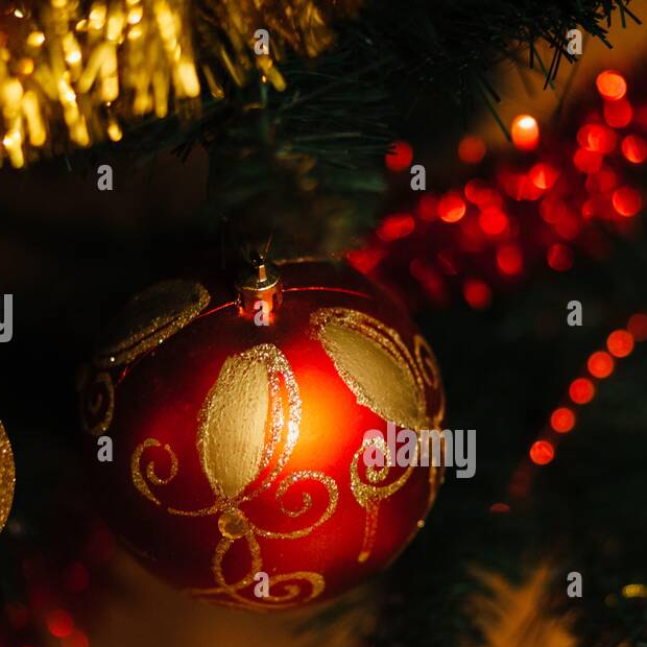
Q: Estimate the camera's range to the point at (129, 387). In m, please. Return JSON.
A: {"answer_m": 0.401}
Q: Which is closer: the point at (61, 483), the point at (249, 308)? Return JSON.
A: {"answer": "point at (249, 308)"}
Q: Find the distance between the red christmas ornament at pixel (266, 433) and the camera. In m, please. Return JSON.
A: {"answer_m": 0.391}
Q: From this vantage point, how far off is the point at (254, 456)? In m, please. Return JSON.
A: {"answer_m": 0.392}
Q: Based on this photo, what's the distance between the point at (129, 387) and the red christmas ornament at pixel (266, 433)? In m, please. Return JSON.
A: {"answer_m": 0.038}
